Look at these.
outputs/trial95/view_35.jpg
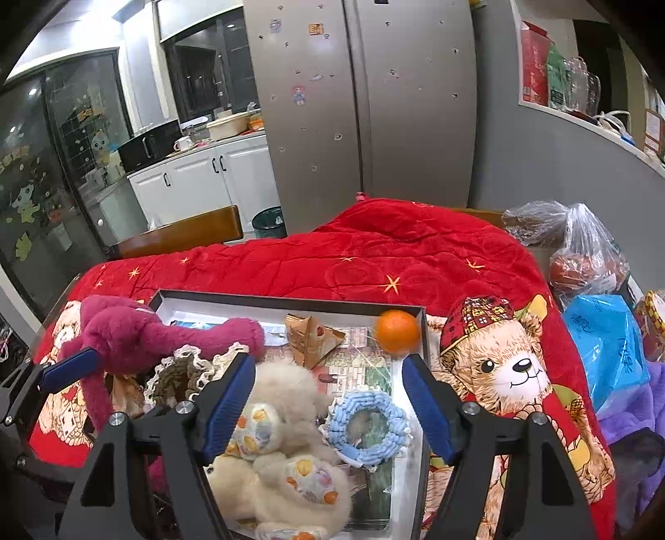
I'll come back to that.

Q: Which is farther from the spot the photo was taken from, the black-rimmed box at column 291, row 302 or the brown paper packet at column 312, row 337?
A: black-rimmed box
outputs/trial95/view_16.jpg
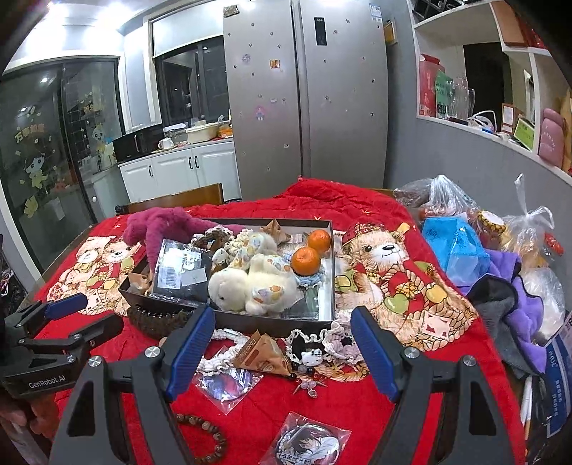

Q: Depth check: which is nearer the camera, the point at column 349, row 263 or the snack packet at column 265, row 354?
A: snack packet at column 265, row 354
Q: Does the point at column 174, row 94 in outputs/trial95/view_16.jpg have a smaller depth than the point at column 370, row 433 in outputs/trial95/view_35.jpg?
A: Nope
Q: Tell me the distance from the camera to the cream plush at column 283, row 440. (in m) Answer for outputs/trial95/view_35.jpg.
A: 0.115
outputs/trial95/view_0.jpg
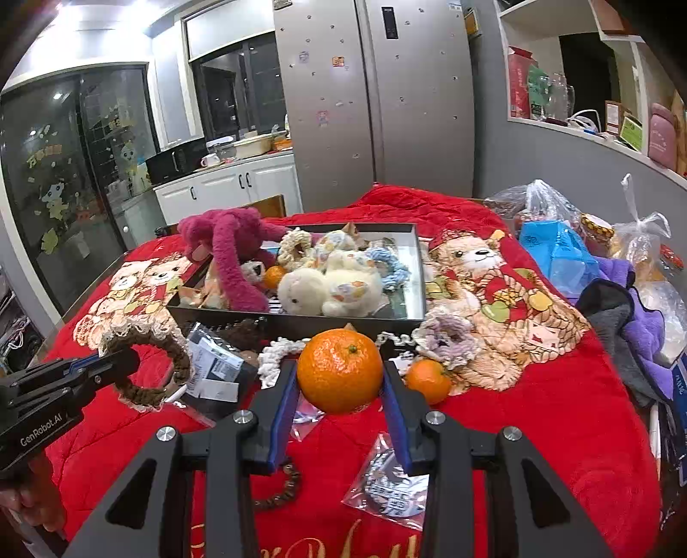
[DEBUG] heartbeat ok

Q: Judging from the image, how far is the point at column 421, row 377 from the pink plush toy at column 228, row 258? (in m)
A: 0.226
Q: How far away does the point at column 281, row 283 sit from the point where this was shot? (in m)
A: 0.268
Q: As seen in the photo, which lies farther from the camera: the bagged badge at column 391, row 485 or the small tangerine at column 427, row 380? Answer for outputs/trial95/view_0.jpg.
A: small tangerine
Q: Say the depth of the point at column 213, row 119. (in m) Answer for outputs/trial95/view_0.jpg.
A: 1.756
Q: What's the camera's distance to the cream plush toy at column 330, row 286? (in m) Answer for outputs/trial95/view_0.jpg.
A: 0.242
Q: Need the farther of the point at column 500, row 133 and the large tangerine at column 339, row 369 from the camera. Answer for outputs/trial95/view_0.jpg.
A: point at column 500, row 133
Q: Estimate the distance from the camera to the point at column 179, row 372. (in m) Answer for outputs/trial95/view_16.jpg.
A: 0.065
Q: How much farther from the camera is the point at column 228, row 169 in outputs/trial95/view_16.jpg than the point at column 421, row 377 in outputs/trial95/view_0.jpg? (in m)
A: 1.452
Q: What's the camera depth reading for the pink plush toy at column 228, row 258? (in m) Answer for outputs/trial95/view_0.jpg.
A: 0.269
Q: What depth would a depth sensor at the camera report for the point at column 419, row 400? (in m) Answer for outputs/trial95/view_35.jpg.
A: 0.092
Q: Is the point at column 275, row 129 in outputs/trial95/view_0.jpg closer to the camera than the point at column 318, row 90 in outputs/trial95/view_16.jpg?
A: Nope
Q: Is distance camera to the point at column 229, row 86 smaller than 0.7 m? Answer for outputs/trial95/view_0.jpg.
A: Nope
